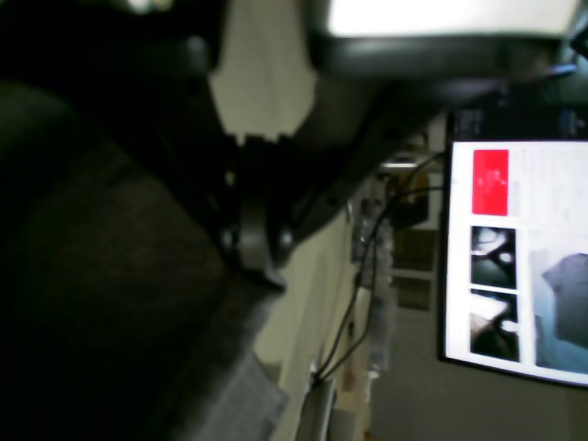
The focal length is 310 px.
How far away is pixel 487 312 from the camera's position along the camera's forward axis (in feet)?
1.898

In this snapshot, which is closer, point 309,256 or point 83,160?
point 83,160

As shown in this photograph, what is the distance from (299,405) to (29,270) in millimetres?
431

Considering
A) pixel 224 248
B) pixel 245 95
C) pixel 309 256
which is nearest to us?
pixel 224 248

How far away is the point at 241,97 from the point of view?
268 millimetres

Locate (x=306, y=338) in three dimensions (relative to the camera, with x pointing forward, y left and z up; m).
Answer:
(0.481, -0.019, -0.179)

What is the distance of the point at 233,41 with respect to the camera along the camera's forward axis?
25.2cm

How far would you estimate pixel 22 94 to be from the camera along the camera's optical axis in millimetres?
111

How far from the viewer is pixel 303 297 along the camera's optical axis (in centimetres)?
45.9

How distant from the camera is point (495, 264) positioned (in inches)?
23.32

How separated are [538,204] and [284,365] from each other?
0.512 metres

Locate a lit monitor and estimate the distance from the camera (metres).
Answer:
[547,264], 0.576 metres

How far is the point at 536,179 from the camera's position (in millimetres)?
608

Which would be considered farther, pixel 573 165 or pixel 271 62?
pixel 573 165

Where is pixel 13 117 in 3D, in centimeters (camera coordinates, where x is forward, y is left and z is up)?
(10.8, 10.0, 3.7)

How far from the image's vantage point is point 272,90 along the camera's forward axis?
33.0 cm

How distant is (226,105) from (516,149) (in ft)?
1.920

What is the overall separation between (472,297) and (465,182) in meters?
0.206
